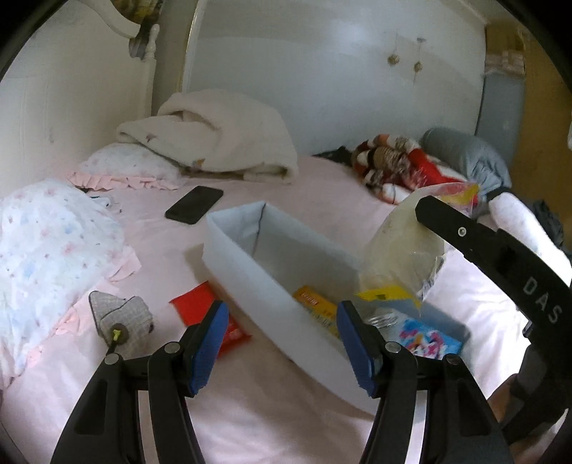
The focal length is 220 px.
camera-to-surface at 143,381 distance - 5.9 cm
the surface at 191,346 or the surface at 211,156 in front - the surface at 191,346
the surface at 152,140 depth value - 52.2 cm
est. distance the surface at 211,156 to the surface at 143,381 - 61.9 cm
farther object (the surface at 361,146 | the surface at 292,358) - the surface at 361,146
3D dist the surface at 152,140 to the surface at 361,146 - 85.5 cm
